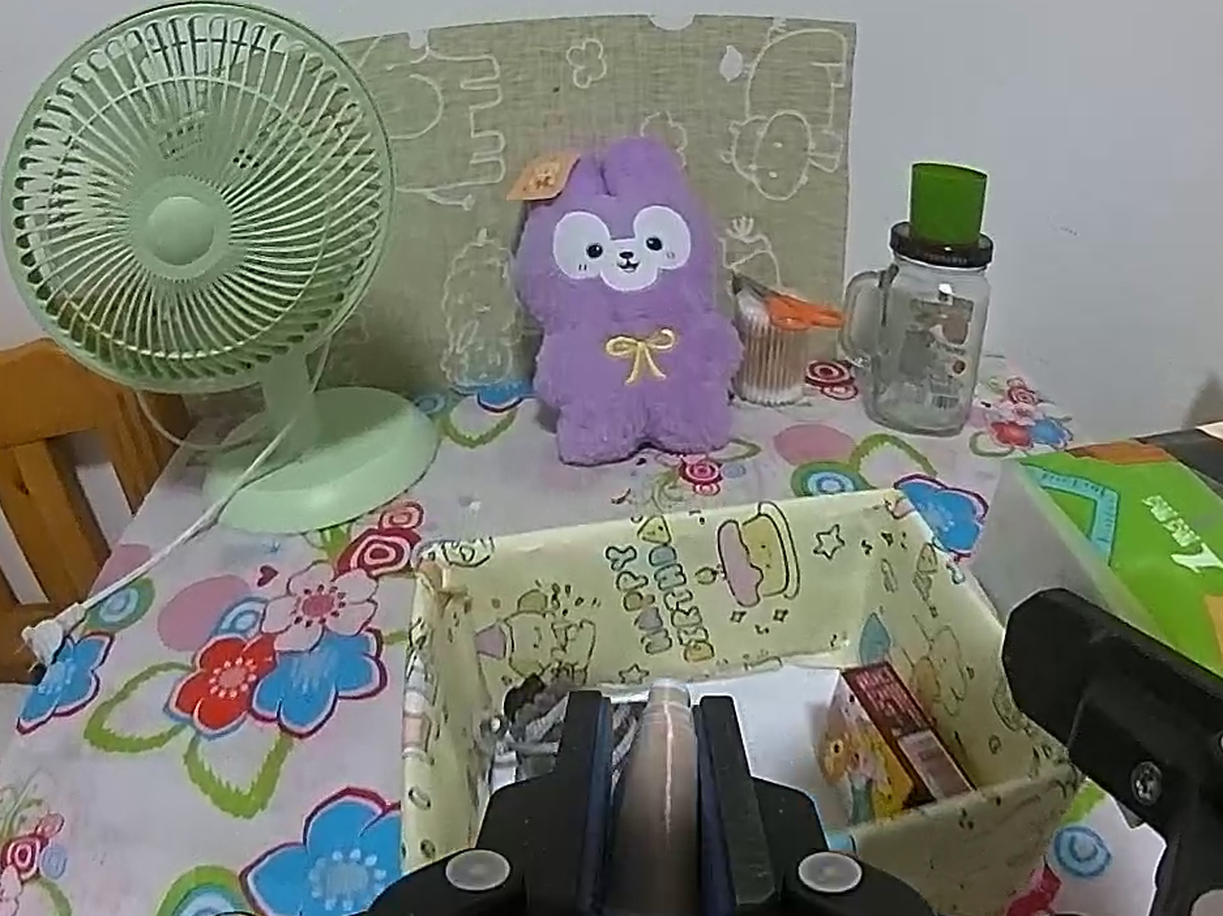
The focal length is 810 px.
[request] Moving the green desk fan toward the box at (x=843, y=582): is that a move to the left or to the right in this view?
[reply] right
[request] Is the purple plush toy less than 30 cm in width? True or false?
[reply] true
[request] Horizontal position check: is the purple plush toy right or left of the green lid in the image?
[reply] left
